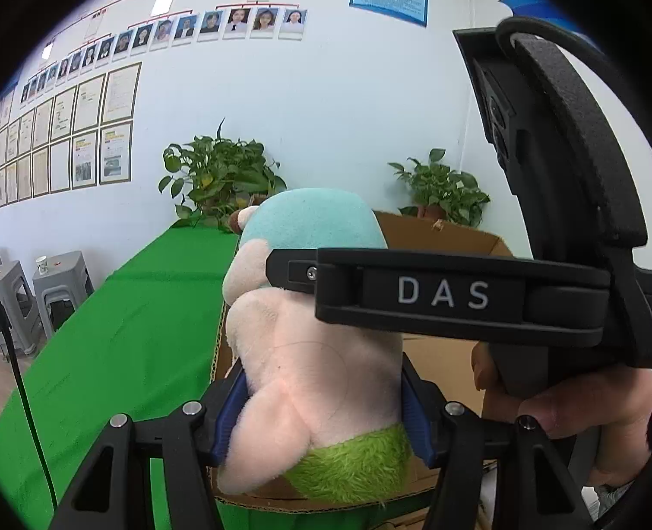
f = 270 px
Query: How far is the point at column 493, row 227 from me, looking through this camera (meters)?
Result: About 0.938 meters
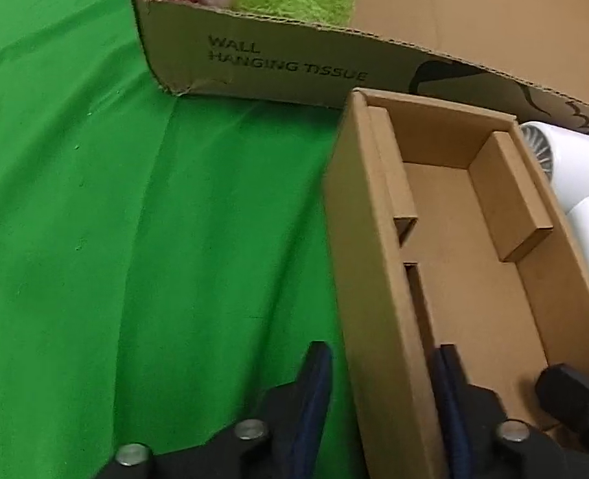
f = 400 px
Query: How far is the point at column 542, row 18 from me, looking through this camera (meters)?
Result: About 0.279 meters
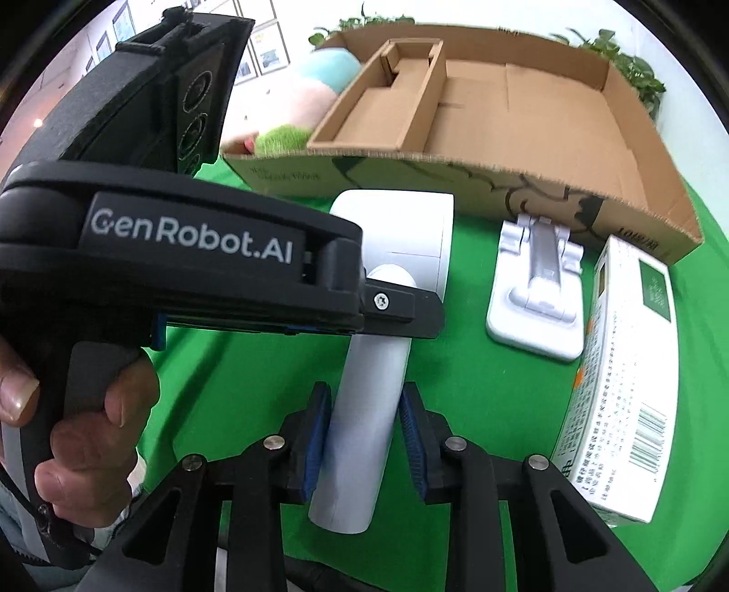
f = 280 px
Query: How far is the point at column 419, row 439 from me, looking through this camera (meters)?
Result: About 0.082 meters
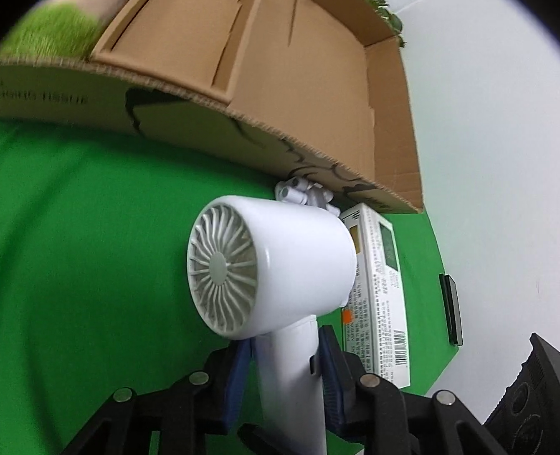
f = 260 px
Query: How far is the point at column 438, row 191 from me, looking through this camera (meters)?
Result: About 0.612 meters
